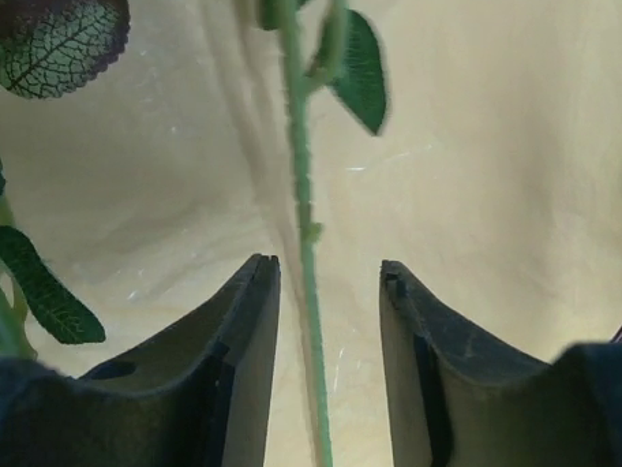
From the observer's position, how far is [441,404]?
0.228 feet

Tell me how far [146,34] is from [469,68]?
0.398ft

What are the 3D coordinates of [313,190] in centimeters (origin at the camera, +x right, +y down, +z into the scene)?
(0.1, -1.4, 17.9)

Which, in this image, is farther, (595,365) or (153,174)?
(153,174)

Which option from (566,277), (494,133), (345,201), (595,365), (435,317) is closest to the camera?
(595,365)

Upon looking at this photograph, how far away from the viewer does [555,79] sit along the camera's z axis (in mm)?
230

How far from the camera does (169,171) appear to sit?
0.486 ft

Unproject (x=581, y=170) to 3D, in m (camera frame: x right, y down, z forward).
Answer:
(0.143, -0.033, 0.274)

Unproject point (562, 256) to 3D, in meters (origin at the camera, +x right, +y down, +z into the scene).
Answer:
(0.144, 0.013, 0.299)

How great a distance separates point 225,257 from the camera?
171mm

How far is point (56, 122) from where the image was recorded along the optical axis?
12.7 centimetres

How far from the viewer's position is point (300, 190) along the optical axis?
17.6cm

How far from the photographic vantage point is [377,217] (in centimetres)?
20.2

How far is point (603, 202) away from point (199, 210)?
25.0cm

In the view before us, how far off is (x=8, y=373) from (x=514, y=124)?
0.745 ft

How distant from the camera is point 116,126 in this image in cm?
13.5

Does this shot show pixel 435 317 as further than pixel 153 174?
No

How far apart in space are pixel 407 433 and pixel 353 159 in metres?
0.103

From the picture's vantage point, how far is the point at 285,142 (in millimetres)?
165

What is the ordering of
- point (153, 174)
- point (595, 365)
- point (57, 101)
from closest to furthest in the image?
point (595, 365) < point (57, 101) < point (153, 174)

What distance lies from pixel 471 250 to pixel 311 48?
13.4cm
